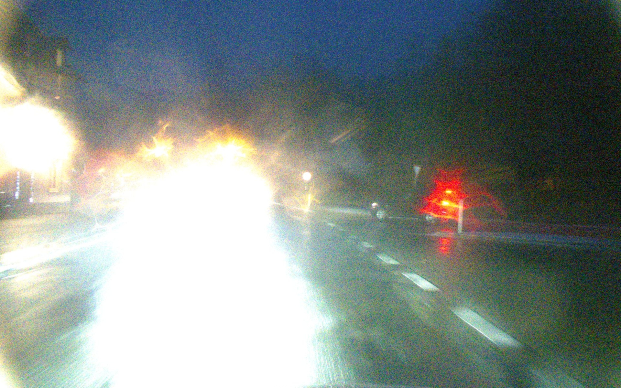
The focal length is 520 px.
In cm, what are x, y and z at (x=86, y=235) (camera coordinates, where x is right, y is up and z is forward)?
(-756, -142, 1726)

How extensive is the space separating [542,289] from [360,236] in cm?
947

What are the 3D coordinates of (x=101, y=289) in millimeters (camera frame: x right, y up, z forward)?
(-3352, -1470, 8185)

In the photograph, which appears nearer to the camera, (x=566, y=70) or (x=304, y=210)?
(x=566, y=70)

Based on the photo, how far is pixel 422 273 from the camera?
9901 millimetres

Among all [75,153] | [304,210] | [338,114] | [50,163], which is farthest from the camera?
[338,114]

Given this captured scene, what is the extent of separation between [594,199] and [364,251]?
2432cm

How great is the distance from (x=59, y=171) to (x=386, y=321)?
120ft

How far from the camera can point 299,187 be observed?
44919 mm

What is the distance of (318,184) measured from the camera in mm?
45000

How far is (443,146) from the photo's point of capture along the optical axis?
3079 centimetres

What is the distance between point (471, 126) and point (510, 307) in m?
27.8

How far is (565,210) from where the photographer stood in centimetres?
3251

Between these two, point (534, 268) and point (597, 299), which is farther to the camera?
point (534, 268)

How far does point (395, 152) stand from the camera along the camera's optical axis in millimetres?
31125

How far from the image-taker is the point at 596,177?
29.4 m

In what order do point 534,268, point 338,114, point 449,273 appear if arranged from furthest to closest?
point 338,114
point 534,268
point 449,273

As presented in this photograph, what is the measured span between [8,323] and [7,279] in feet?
11.9

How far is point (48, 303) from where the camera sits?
7.26m

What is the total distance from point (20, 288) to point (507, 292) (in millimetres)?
7763

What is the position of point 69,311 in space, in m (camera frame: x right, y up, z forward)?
(-3.08, -1.45, 6.55)

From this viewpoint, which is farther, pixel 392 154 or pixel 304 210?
pixel 304 210

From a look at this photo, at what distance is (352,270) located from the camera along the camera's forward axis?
401 inches
